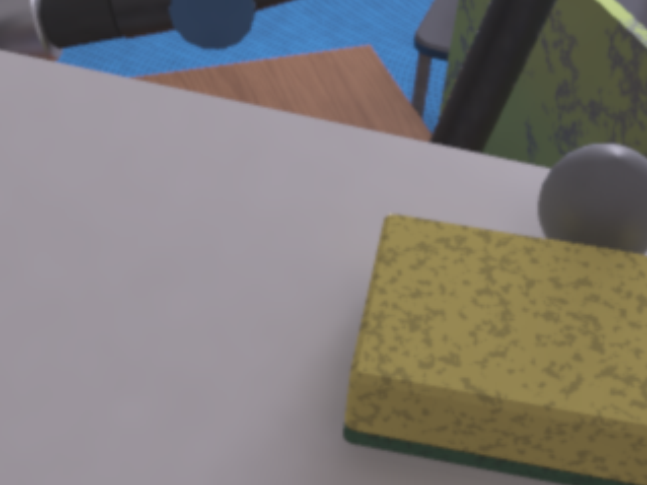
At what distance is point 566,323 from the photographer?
265mm

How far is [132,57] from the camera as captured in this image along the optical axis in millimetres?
2465

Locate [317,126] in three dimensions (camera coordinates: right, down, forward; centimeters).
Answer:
(-0.2, -4.7, 38.1)

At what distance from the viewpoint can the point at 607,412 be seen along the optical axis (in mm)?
243

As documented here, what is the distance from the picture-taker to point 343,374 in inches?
11.31

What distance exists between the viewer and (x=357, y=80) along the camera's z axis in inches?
52.52

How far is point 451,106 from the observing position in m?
0.768

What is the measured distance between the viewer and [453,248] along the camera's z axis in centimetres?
28.6

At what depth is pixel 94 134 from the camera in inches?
14.54
